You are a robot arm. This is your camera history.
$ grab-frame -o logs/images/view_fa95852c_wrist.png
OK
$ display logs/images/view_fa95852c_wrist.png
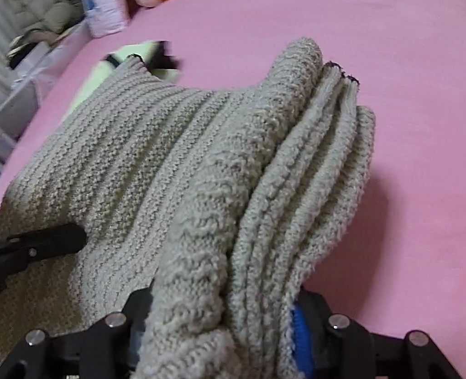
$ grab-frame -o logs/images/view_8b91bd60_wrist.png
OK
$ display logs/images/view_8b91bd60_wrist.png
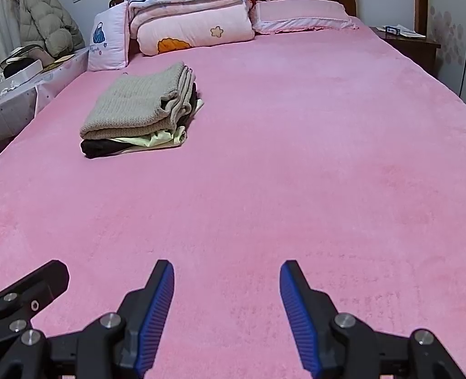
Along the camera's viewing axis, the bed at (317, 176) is 47 cm out.
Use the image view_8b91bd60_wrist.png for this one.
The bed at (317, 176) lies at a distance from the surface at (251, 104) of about 34 cm.
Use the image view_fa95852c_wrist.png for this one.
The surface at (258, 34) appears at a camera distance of 50 cm.
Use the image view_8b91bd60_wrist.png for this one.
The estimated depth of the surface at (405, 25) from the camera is 158 cm.
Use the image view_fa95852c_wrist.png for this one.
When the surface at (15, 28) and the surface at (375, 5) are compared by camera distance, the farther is the surface at (15, 28).
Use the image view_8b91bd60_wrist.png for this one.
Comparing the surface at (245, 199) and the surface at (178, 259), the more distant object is the surface at (245, 199).
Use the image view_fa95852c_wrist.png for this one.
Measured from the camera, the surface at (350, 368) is 6 cm away.
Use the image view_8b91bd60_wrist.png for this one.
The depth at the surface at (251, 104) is 72 cm.
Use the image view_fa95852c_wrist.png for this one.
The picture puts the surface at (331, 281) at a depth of 21 cm.
